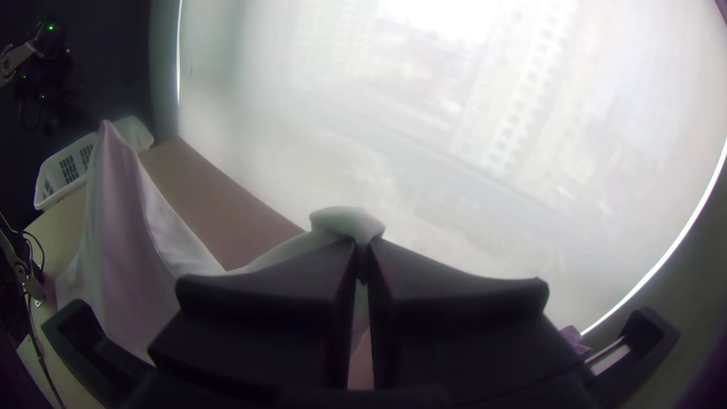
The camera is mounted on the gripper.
- How much distance separates the camera from pixel column 188, row 160?
- That's 66cm.
- Distance of pixel column 457, row 70 from the lens?
- Roughly 51cm.
- Say the depth of pixel column 566, row 283.
- Looks like 50cm.
- Checking: how far is pixel column 185, row 66 from my camera right now?
- It's about 87cm away.
- What is the depth value of pixel column 298, row 38?
- 62cm.
- What depth does the camera see pixel column 472, row 223 at?
- Maybe 62cm.
